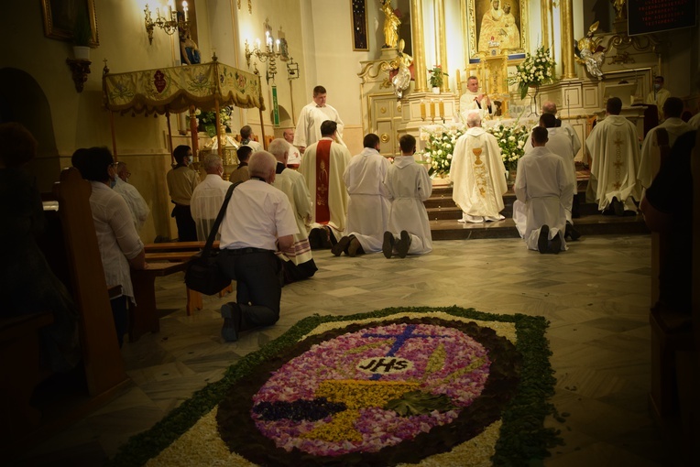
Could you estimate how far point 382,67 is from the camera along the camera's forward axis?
699 inches

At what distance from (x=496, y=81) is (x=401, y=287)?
11646mm

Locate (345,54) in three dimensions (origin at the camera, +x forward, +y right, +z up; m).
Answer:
(18.17, -0.12, 5.17)

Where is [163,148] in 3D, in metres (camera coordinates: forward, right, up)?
(10.72, -3.17, 1.44)

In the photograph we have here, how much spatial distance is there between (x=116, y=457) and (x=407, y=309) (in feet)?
9.33

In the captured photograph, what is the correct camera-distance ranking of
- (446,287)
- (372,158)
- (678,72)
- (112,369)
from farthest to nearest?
(678,72), (372,158), (446,287), (112,369)

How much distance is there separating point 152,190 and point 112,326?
6757mm

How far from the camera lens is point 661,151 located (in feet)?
9.84

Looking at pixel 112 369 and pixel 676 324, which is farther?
pixel 112 369

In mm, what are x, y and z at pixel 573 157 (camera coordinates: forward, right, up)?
(9430, 3340, 1145)

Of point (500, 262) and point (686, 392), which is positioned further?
point (500, 262)

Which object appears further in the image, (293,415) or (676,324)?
(293,415)

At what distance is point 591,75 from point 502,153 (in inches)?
233

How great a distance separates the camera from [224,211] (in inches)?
198

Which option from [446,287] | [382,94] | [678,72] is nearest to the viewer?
[446,287]

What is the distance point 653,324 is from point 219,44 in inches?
467

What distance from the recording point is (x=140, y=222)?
20.9ft

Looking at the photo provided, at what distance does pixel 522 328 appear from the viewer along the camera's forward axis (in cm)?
454

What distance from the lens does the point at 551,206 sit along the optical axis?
26.1 ft

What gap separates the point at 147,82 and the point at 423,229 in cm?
439

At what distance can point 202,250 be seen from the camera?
5520mm

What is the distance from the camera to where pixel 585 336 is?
4.35 m

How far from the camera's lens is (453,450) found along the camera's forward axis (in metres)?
2.81
